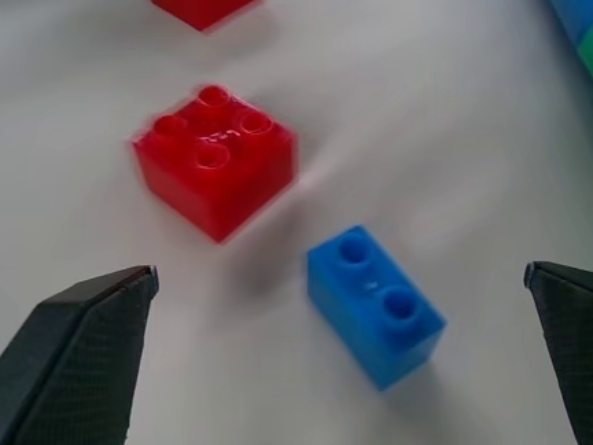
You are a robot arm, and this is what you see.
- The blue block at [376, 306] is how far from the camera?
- 11.6 cm.
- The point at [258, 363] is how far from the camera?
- 13.1 cm.
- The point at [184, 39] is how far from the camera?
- 20.3 cm.
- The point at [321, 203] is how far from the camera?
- 16.0 cm.
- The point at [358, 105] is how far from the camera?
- 18.5 cm.
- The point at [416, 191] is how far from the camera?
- 16.1 cm.
